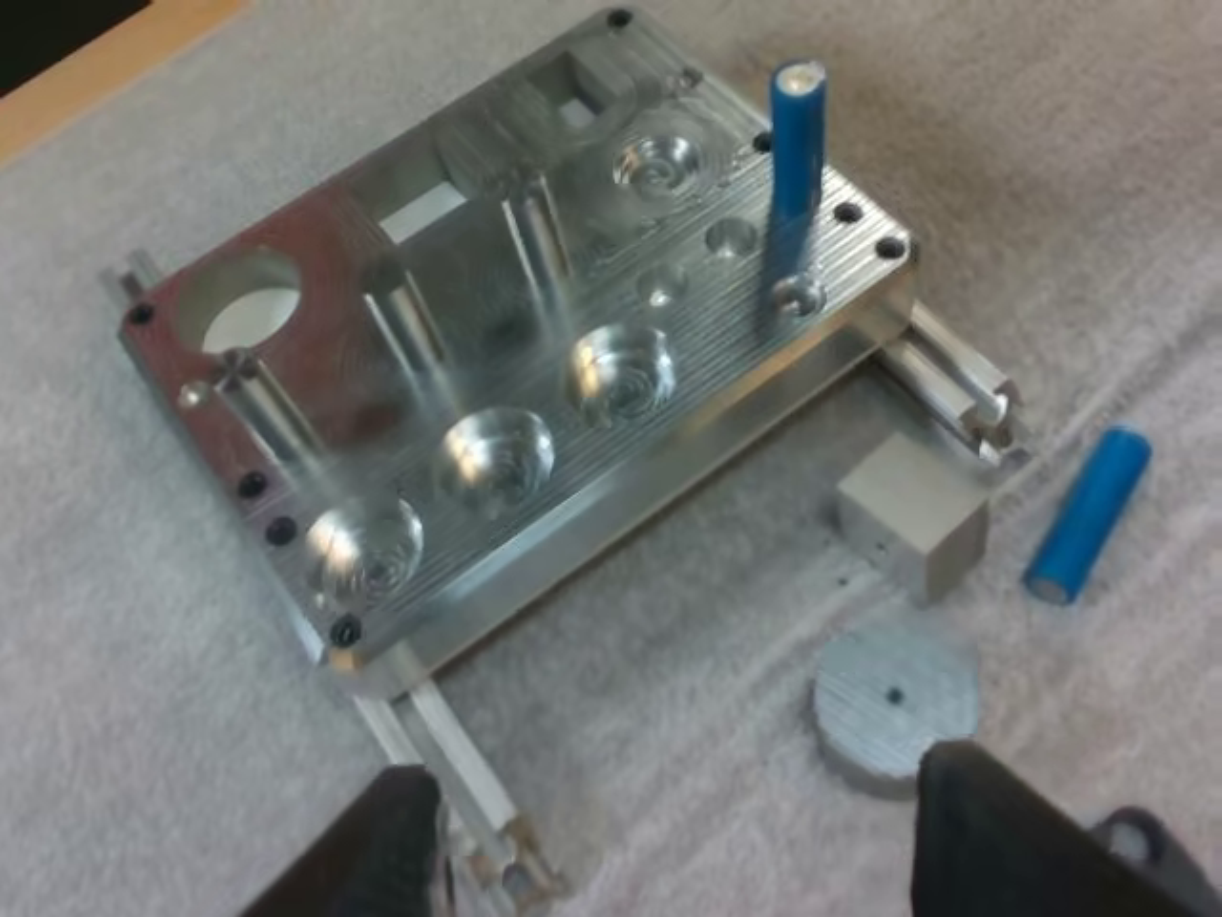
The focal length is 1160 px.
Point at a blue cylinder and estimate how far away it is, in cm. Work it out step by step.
Position in the image: (1104, 486)
Edge pixels: (1044, 598), (1133, 431)
Apparent span = √((1133 − 1044)² + (598 − 431)²) = 189 px
Physical span ≈ 6.9 cm
Depth = focal length × physical span / apparent span = 1160 × 6.9 / 189 = 42.3 cm
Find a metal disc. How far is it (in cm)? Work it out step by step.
Position in the image: (898, 688)
Edge pixels: (896, 623), (896, 797)
Apparent span = 797 − 623 = 174 px
Physical span ≈ 5.3 cm
Depth = focal length × physical span / apparent span = 1160 × 5.3 / 174 = 35.3 cm
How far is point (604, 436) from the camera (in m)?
0.386
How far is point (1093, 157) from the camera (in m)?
0.484
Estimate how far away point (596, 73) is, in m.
0.468
